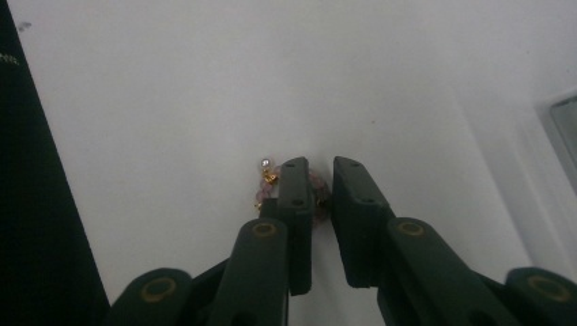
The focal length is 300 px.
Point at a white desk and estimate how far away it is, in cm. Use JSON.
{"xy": [169, 102], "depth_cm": 11.5}
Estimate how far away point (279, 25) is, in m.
0.119
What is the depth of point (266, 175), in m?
0.112
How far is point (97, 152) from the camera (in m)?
0.113
